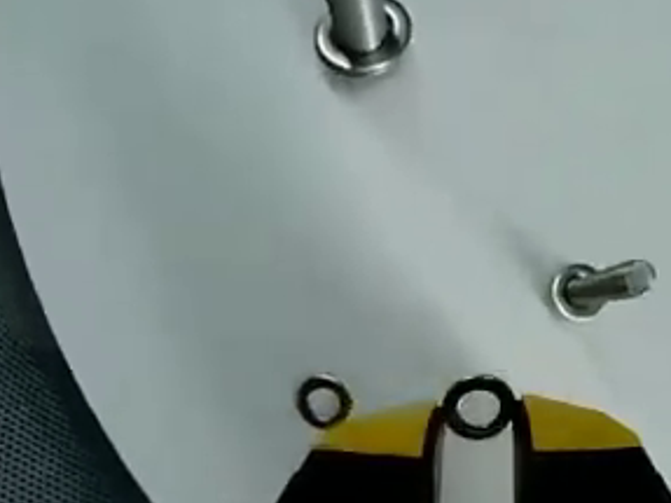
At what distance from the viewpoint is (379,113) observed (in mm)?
185

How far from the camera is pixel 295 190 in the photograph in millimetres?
186

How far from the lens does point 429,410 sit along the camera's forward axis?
106 mm

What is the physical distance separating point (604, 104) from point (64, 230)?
0.789 feet

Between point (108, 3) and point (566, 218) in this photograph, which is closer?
point (566, 218)

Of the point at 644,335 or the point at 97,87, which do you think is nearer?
the point at 644,335

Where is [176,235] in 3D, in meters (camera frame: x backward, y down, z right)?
(-0.192, -0.005, -0.064)

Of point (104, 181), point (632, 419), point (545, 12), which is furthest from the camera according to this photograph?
point (104, 181)

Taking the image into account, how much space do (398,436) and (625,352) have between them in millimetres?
110

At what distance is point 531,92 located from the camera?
176mm

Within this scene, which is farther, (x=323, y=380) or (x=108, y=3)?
(x=108, y=3)

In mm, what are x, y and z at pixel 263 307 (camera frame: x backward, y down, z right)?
(-181, 21, -27)

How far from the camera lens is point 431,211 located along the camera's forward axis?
176 millimetres

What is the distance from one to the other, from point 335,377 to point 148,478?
9.4 cm

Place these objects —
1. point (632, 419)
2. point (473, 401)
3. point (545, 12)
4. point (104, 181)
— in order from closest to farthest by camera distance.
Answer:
point (473, 401)
point (632, 419)
point (545, 12)
point (104, 181)

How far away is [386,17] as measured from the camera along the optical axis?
17.2 cm

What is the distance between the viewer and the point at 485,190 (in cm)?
17.4

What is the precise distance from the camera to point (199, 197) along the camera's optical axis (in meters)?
0.192

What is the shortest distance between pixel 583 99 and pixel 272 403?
0.553ft

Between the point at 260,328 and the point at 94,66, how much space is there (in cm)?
15.3

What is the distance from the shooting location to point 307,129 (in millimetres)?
189

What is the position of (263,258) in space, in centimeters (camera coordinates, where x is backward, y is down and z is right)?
(-18.4, 0.3, -2.7)

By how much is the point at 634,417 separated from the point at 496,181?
10.5 centimetres
